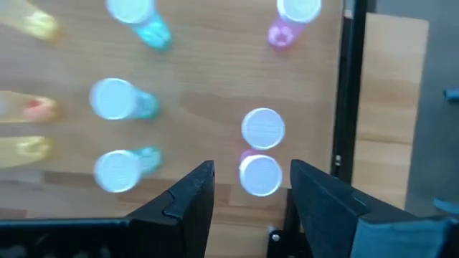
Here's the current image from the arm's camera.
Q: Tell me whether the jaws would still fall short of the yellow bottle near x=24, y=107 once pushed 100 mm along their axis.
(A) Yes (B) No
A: B
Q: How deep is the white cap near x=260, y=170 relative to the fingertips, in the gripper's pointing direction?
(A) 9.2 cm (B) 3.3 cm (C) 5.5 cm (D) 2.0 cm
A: B
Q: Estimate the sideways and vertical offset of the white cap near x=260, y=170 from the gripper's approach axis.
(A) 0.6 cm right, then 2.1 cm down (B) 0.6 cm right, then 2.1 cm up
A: A
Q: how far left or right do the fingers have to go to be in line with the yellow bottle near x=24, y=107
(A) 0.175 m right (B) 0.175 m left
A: B
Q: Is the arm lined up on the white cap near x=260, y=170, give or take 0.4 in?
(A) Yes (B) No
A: B
